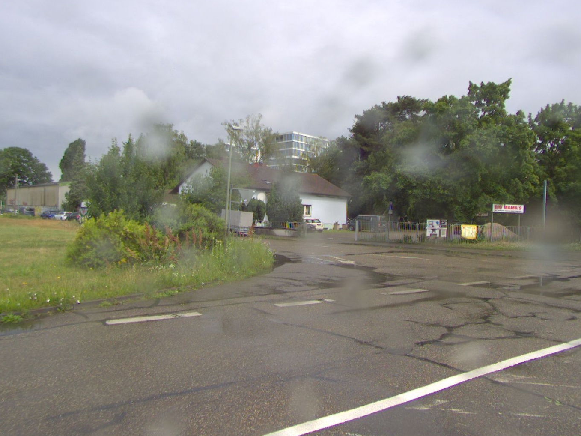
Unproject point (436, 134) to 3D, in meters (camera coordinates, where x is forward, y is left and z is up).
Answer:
(26.79, -8.83, 4.86)

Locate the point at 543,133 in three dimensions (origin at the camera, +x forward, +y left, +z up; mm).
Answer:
(30952, -17272, 5534)

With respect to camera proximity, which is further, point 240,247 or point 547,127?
point 547,127

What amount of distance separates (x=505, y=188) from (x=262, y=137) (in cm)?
5410

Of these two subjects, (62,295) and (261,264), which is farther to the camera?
(261,264)

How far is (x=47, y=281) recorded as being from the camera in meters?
7.73

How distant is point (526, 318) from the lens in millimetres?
7389

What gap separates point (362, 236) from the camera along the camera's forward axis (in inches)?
1176

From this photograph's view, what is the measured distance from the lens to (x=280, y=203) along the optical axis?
34317 millimetres

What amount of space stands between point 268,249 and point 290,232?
18.2 m

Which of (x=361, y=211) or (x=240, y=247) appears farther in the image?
(x=361, y=211)

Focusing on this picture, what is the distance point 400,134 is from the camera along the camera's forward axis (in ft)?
93.6

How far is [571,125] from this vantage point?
33.5m

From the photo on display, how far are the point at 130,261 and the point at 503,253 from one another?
751 inches

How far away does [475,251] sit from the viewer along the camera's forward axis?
2285 centimetres

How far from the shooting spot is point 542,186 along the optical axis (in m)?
29.7

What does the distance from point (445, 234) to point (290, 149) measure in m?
14.2

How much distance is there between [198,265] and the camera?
10.6 m

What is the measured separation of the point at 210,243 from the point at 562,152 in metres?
27.8

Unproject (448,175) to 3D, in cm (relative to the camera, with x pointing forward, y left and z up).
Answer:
(2585, -917, 238)

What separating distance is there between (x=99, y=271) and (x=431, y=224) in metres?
21.9

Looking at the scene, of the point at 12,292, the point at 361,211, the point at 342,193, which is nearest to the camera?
the point at 12,292

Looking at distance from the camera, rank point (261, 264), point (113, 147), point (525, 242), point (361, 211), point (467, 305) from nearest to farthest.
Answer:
point (467, 305) → point (113, 147) → point (261, 264) → point (525, 242) → point (361, 211)
